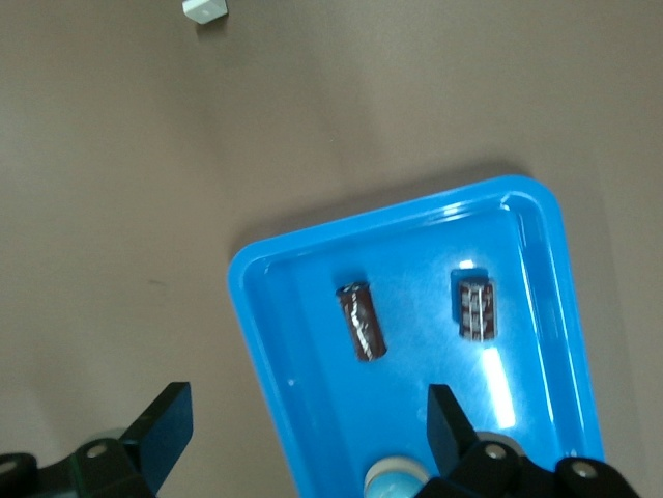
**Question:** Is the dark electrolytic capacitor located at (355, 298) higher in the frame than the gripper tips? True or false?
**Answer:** True

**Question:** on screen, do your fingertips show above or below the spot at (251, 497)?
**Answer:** Above

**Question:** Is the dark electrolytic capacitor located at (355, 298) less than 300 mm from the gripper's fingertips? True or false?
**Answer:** True

